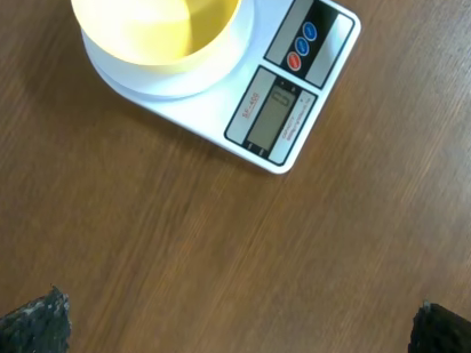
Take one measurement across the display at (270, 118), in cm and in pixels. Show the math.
Actual span ≈ 5.2 cm
Edges: (257, 145), (285, 91)
Span in pixels = √((285 - 257)² + (145 - 91)²) = 61 px
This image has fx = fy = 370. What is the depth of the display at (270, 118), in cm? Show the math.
Depth = focal length × actual span / span in pixels = 370 × 5.2 / 61 = 31.5 cm
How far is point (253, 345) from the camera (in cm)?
31.2
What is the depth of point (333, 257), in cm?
31.5
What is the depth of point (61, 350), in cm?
9.3
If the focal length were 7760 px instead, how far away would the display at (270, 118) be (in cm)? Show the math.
Depth = focal length × actual span / span in pixels = 7760 × 5.2 / 61 = 661.5 cm
